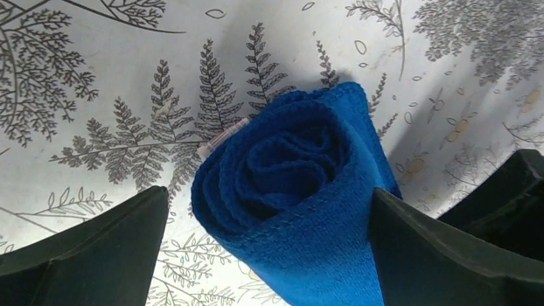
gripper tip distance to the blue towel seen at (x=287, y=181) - 11 millimeters
